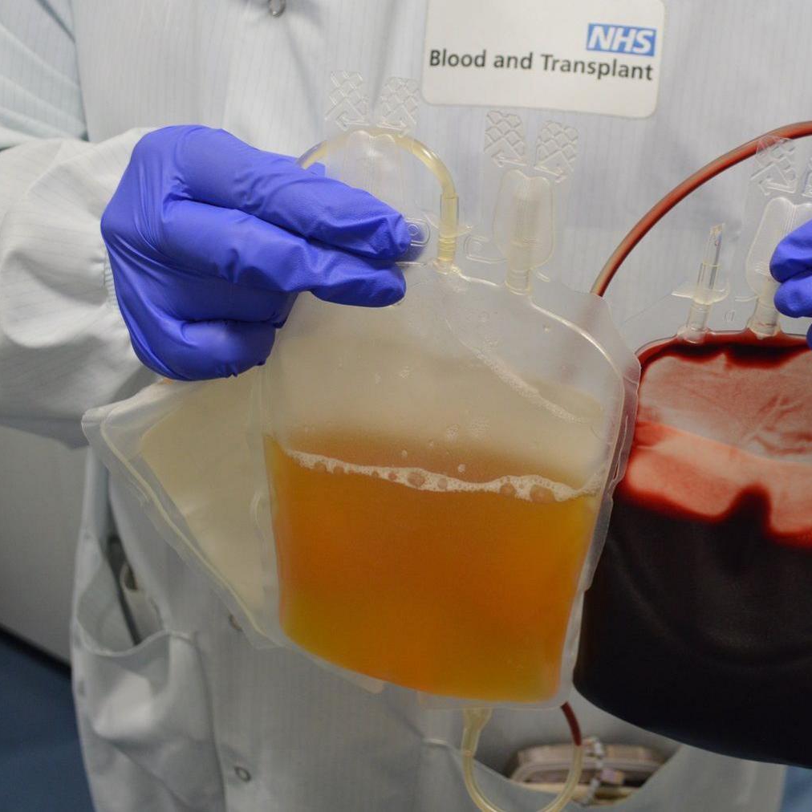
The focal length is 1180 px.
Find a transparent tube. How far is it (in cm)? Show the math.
Pixel: (430, 165)
Edge pixels: (344, 130), (457, 223)
Size in the image = sqrt((457 - 344)^2 + (223 - 130)^2) = 146 px
Actual size ≈ 4.3 cm
Depth = focal length * actual size / size in the image = 1180 * 4.3 / 146 = 34.8 cm
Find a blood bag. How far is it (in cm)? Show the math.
Pixel: (405, 447)
Edge pixels: (344, 672), (548, 130)
Size in the image = sqrt((548 - 344)^2 + (672 - 130)^2) = 579 px
Actual size ≈ 18.2 cm
Depth = focal length * actual size / size in the image = 1180 * 18.2 / 579 = 37.1 cm
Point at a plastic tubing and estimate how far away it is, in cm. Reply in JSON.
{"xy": [726, 165], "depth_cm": 36.0}
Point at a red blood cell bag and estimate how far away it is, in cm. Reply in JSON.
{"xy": [782, 512], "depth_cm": 37.0}
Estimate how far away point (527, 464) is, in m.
0.358
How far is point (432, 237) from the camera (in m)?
0.360
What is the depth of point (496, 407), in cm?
35.9
